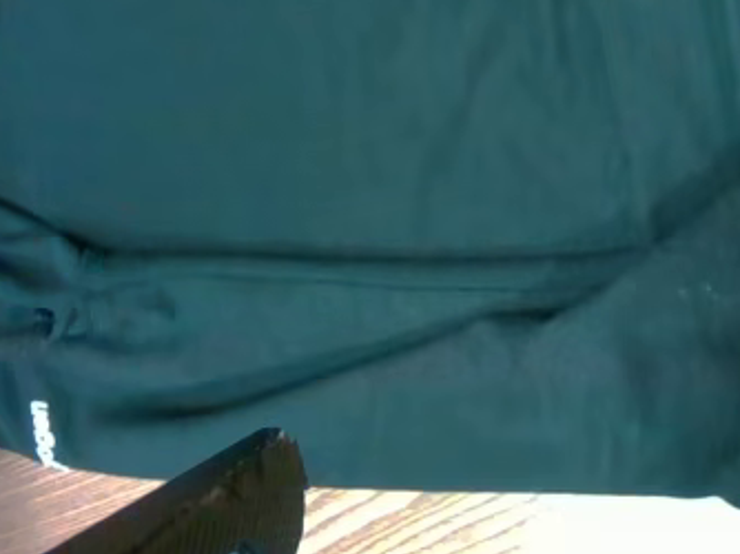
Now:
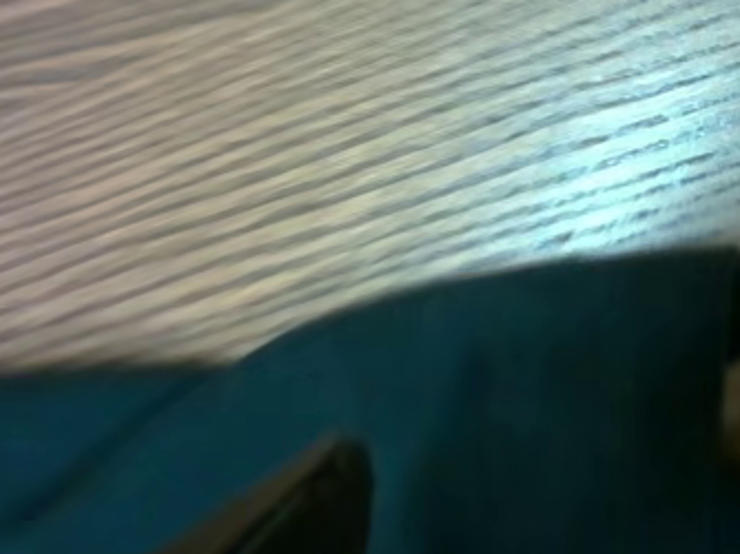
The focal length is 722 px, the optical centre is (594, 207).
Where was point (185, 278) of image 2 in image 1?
out of view
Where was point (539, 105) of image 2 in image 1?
out of view
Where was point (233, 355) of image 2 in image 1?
out of view
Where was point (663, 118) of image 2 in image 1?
out of view
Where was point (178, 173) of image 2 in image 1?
out of view
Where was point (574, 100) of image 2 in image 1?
out of view
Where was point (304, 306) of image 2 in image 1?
out of view
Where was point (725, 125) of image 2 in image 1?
out of view
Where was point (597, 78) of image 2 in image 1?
out of view
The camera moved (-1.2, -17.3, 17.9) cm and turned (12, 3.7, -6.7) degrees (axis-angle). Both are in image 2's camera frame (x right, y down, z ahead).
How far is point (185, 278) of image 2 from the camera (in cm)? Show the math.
Same point in image 1: out of view, so can't triangulate
Depth: about 15.2 cm
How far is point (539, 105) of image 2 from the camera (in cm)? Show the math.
Same point in image 1: out of view, so can't triangulate
Depth: about 14.1 cm
